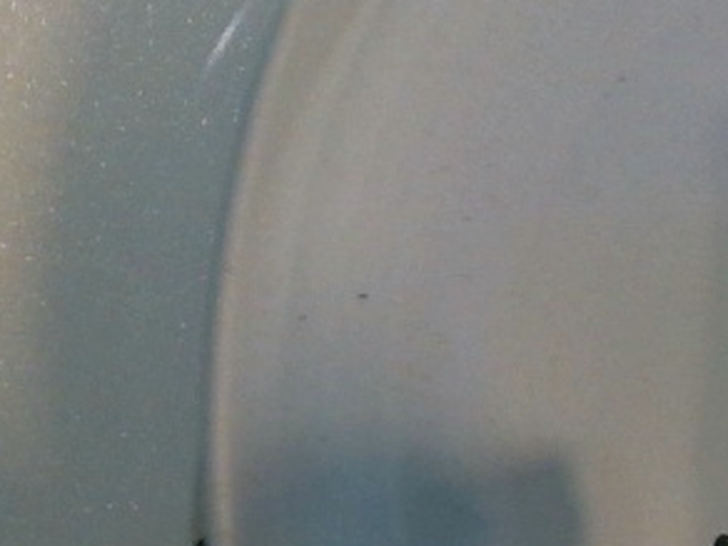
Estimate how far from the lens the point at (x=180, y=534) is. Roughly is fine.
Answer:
Approximately 0.10 metres.
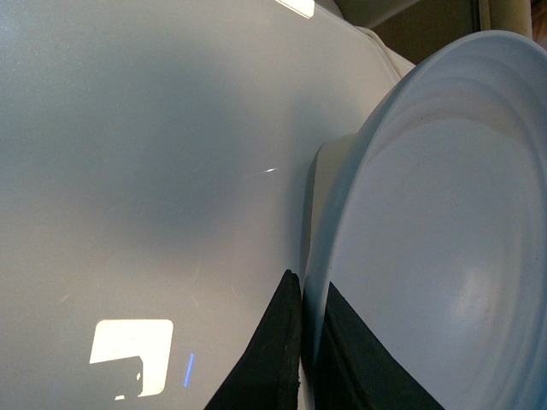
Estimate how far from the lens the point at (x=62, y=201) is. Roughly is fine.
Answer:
Approximately 0.30 metres.
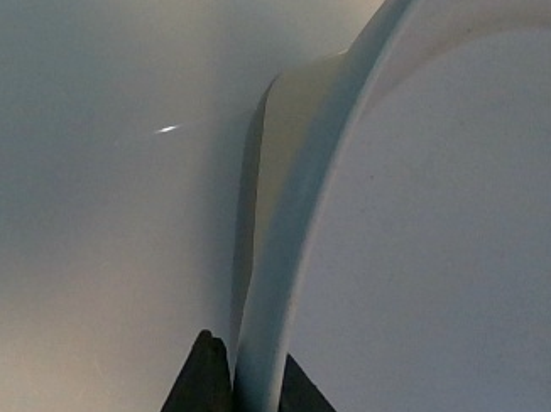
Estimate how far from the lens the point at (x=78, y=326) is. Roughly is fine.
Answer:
Approximately 0.36 metres.
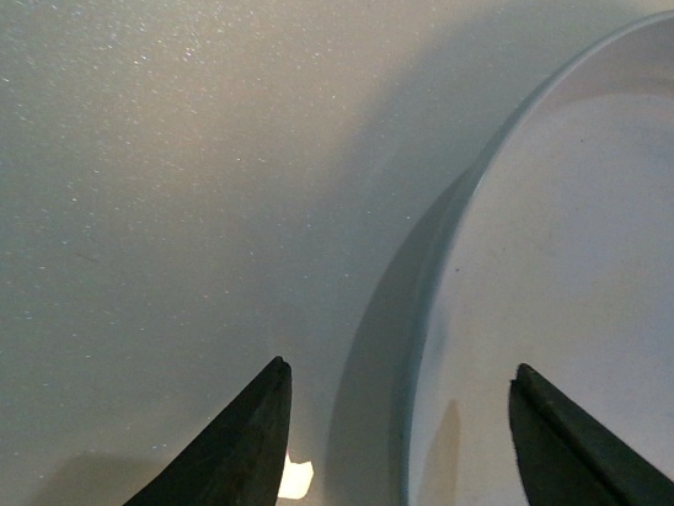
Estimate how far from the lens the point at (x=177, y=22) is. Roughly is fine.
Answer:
Approximately 0.10 metres.
